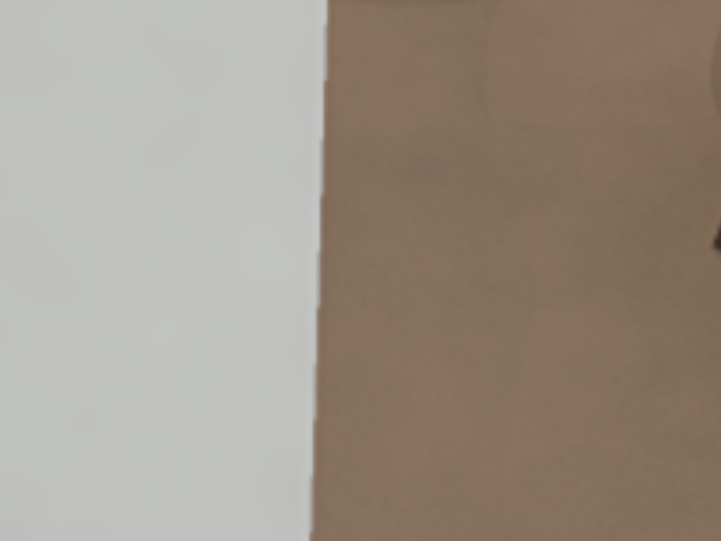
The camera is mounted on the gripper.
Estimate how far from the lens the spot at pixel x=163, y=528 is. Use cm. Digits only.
16.8
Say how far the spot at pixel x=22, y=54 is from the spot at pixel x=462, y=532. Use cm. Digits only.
11.2
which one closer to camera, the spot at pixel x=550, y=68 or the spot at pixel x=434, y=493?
spot at pixel x=434, y=493
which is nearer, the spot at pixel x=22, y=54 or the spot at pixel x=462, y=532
spot at pixel x=462, y=532
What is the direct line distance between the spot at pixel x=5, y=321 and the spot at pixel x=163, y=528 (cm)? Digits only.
4.2
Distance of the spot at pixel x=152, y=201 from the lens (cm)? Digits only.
19.9
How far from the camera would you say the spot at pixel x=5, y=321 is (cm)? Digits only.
18.7
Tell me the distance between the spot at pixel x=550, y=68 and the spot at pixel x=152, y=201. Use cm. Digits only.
7.0
